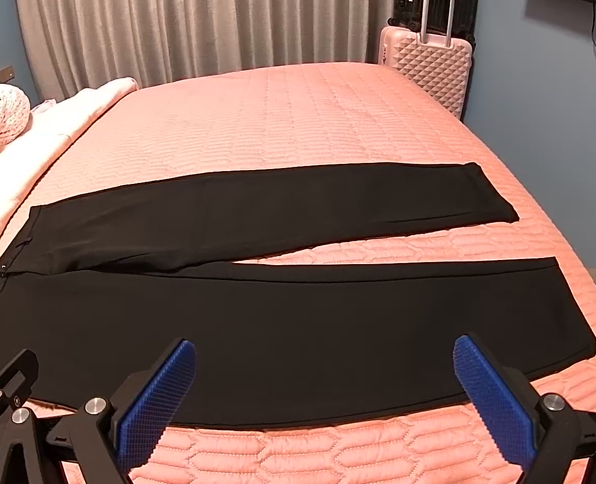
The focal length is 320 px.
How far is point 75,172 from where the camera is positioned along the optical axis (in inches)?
25.49

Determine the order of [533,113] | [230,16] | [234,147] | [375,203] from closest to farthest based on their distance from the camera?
[375,203], [234,147], [533,113], [230,16]

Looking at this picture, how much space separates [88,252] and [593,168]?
1.246 metres

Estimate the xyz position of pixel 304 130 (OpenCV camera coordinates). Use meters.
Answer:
(0.011, -0.252, 0.684)

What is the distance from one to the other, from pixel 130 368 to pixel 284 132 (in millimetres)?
561

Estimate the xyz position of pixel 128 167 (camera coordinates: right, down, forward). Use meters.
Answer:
(-0.383, -0.165, 0.625)

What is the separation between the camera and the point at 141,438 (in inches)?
2.78

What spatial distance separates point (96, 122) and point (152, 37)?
31.27 inches

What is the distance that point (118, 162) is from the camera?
0.650 metres

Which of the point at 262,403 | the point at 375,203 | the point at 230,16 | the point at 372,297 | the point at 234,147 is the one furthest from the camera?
the point at 230,16

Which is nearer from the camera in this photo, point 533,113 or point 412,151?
point 412,151

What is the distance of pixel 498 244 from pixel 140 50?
184.6 centimetres

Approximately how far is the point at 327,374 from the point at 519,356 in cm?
21.8

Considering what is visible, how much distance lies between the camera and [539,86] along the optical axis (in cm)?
78.3

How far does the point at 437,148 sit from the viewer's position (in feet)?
1.996

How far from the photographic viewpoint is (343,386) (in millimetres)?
281

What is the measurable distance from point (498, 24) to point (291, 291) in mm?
1394

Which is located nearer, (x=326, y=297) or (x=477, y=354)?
(x=477, y=354)

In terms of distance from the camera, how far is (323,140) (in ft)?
2.105

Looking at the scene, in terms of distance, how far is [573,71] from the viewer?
59.6 centimetres

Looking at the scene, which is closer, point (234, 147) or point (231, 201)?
point (231, 201)

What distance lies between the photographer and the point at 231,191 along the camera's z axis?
517 millimetres

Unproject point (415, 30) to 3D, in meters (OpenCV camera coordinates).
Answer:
(0.504, -0.963, 1.125)
